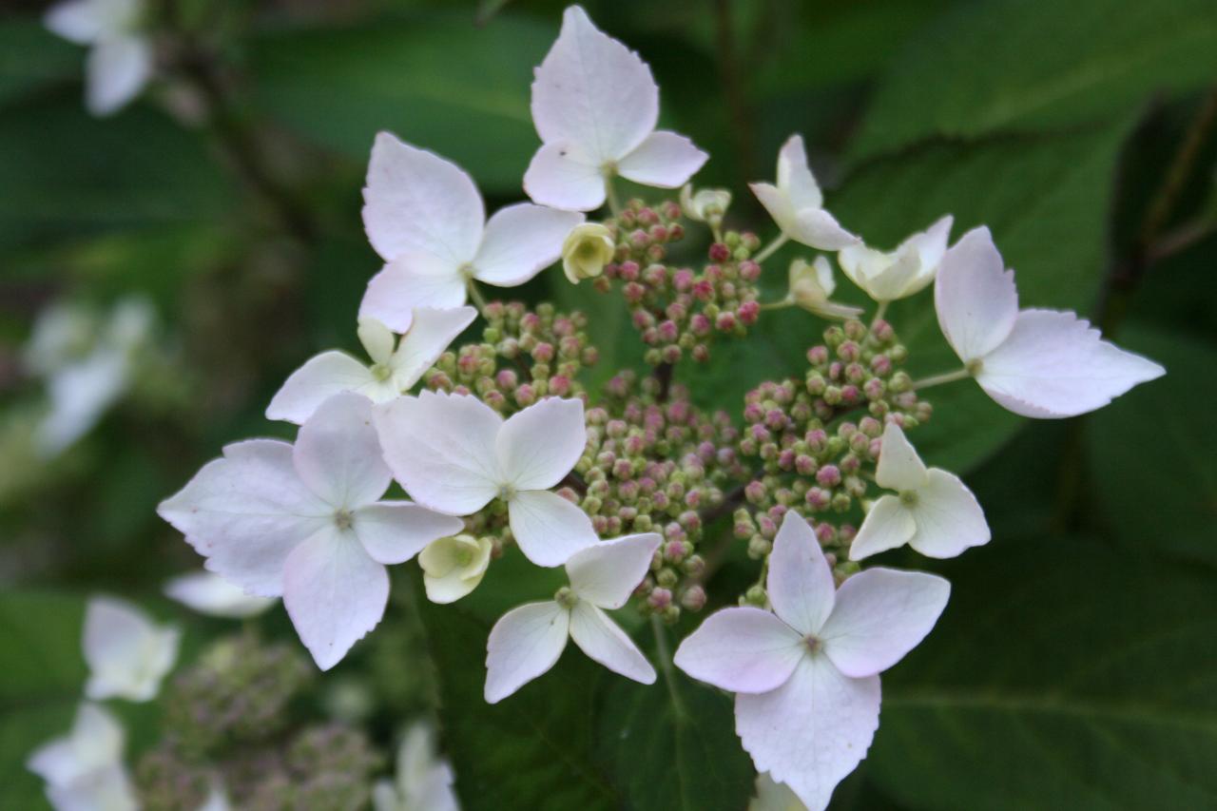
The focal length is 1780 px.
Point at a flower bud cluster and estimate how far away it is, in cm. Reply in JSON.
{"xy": [659, 481], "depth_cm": 23.8}
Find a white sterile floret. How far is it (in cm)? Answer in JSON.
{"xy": [308, 525], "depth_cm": 23.5}
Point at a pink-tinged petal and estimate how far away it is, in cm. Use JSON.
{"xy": [1059, 367], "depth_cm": 23.6}
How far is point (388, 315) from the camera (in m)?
0.245
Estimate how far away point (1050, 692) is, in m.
0.289
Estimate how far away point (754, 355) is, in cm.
27.4
